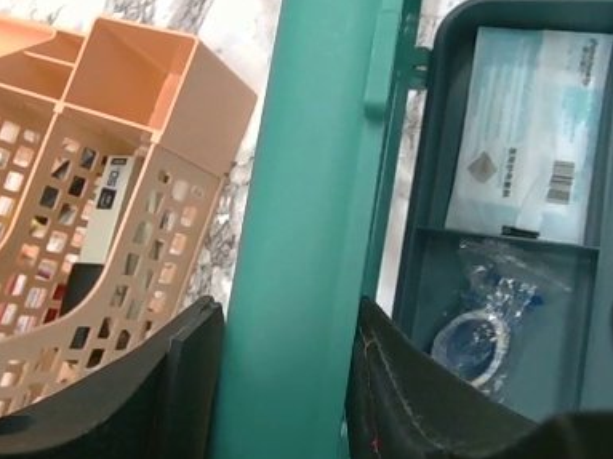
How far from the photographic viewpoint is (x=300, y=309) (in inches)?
4.51

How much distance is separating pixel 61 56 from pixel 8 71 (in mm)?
45

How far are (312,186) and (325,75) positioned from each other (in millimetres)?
22

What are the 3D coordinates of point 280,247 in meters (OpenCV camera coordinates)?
(-0.005, 0.003, 0.117)

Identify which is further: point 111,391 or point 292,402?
point 292,402

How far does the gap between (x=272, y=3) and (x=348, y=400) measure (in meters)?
0.401

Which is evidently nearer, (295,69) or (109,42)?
(295,69)

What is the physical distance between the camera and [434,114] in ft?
0.932

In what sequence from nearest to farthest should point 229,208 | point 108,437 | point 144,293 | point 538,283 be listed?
point 108,437 < point 538,283 < point 144,293 < point 229,208

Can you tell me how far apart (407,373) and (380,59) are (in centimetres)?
6.0

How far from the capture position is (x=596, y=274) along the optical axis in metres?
0.259

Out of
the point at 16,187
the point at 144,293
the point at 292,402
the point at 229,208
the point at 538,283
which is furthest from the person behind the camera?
the point at 16,187

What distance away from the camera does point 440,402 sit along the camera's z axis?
83 millimetres

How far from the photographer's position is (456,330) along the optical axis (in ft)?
0.876

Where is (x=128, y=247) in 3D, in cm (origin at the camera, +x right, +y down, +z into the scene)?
(-10.6, 1.0, 37.5)

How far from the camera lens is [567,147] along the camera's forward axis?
10.66 inches

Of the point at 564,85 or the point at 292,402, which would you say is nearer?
the point at 292,402

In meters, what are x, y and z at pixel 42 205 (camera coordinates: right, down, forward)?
(-0.178, -0.016, 0.422)

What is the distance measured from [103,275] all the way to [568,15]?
0.277m

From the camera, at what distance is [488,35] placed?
28.8 centimetres

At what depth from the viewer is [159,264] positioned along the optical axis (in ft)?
1.339

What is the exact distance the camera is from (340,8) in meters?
0.123
